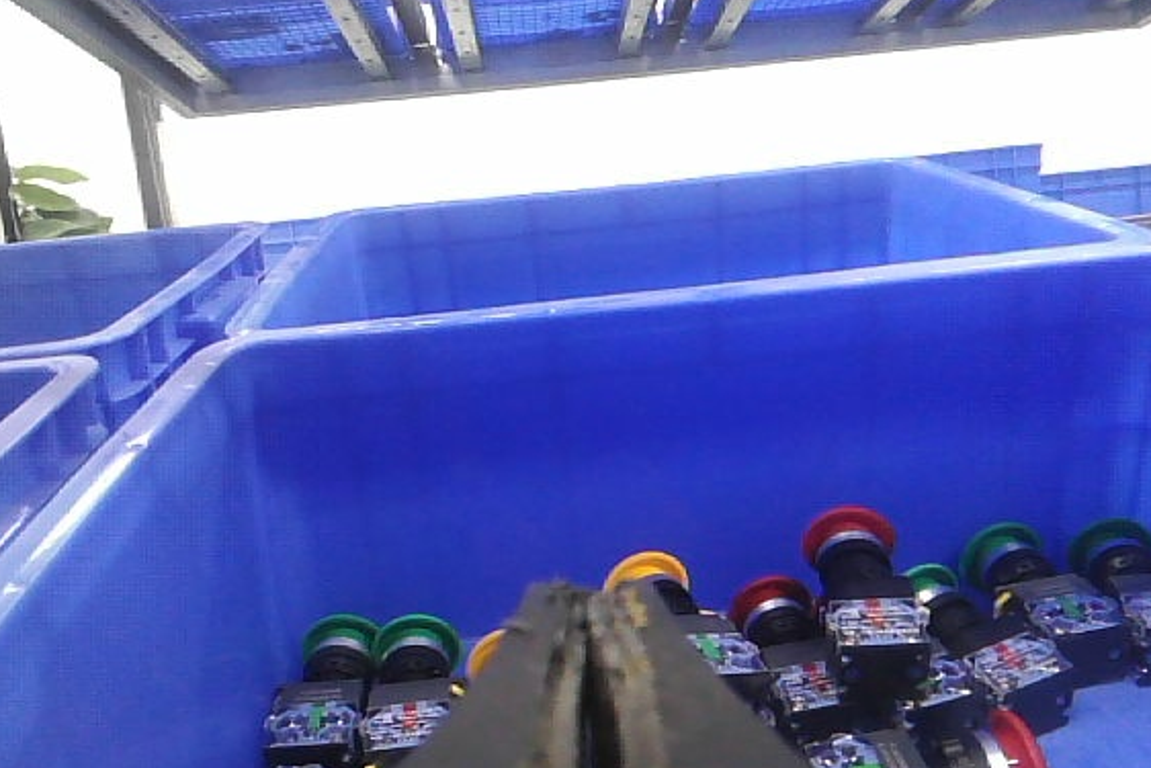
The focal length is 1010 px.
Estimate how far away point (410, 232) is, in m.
0.71
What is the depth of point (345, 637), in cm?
42.8
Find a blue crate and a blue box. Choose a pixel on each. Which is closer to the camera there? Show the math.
Blue crate: pixel (384, 470), depth ~ 43.6 cm
Blue box: pixel (838, 218), depth ~ 71.8 cm
Depths: 43.6 < 71.8
Closer: blue crate
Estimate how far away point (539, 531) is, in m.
0.45
